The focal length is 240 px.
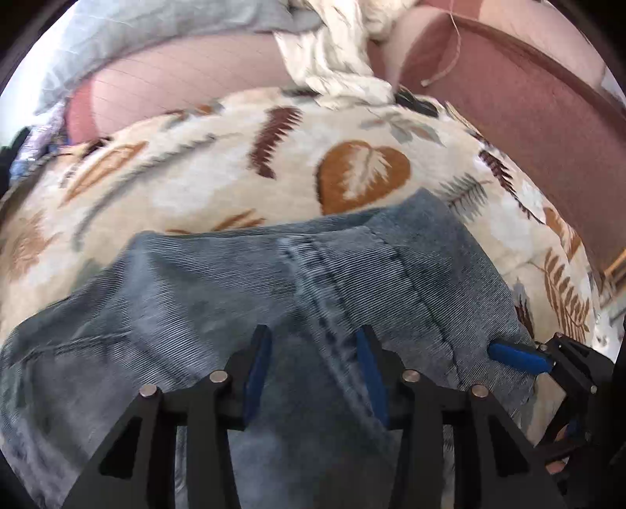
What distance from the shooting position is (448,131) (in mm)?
364

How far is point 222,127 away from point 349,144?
0.631ft

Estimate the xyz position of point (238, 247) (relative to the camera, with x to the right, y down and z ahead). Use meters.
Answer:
(-0.048, -0.014, 0.150)

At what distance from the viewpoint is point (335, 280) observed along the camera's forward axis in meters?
0.134

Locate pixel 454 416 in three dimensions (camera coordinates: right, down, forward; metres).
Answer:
(0.047, 0.049, 0.059)

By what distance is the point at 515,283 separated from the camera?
180mm

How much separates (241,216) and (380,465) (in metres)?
0.209

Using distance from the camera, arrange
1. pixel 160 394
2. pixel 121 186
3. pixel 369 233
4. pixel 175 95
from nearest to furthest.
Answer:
pixel 160 394
pixel 369 233
pixel 121 186
pixel 175 95

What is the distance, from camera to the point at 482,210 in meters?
0.243

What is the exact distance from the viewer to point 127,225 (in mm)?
186

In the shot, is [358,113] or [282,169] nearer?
[282,169]

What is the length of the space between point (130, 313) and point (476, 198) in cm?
38.4

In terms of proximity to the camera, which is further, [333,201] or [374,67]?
[374,67]

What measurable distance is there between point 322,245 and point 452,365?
0.369 feet

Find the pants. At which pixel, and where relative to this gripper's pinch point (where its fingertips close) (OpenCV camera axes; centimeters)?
[243,289], offset (-3.9, -2.3, 0.4)

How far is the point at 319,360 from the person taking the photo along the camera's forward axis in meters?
0.120

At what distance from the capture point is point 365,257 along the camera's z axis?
143mm

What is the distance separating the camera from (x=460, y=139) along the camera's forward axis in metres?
0.355
